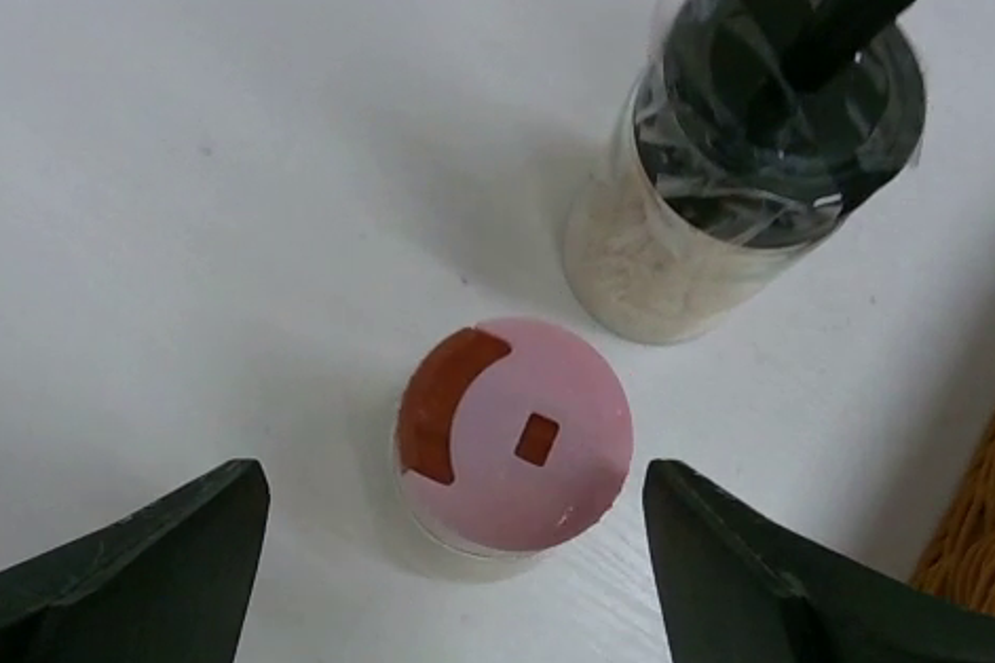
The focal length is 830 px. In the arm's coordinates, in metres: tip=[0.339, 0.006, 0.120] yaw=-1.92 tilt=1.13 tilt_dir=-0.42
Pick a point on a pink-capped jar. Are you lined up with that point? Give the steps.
Pink-capped jar: pixel (516, 438)
Where the gripper would land if it went straight down: (448, 484)
Error right in the image ≈ 0.014 m
Error up in the image ≈ 0.009 m
Image right, in the arm's axes = (cos(yaw), sin(yaw)) = (cos(-1.92), sin(-1.92)) = (-0.342, -0.940)
Image up, in the arm's axes = (-sin(yaw), cos(yaw)) = (0.940, -0.342)
Move = error right × image right + error up × image up = 0.014 × (-0.342, -0.940) + 0.009 × (0.940, -0.342) = (0.004, -0.016) m
New position = tip + move = (0.339, 0.006) + (0.004, -0.016) = (0.343, -0.010) m
Length of the move = √(0.004² + (-0.016)²) = 0.016 m
Lined up (within 0.02 m)? 0.016 < 0.02, so yes
